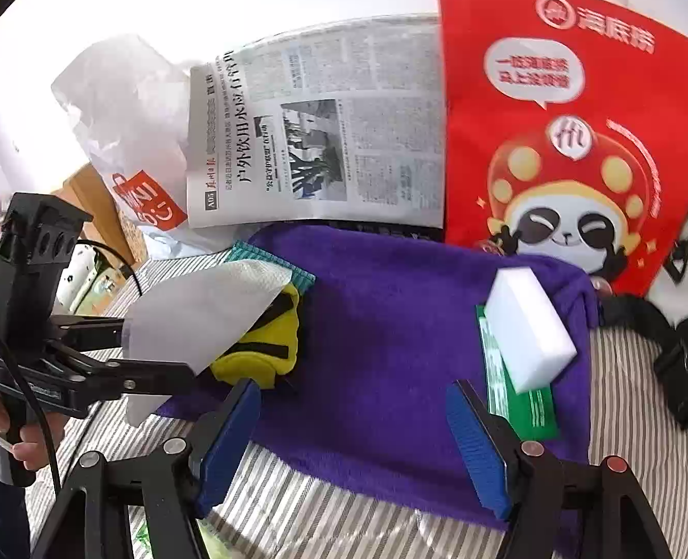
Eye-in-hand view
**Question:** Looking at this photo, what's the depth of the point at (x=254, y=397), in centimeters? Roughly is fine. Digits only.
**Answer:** 11

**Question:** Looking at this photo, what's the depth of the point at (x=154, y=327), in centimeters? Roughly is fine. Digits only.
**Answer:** 20

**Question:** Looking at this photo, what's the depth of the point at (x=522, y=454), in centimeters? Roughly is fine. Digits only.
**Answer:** 6

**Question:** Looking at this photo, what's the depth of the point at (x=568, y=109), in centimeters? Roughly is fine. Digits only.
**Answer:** 16

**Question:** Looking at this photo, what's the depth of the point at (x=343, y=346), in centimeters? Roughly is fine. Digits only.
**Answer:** 26

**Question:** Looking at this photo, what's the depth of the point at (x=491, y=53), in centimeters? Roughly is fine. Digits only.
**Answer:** 16

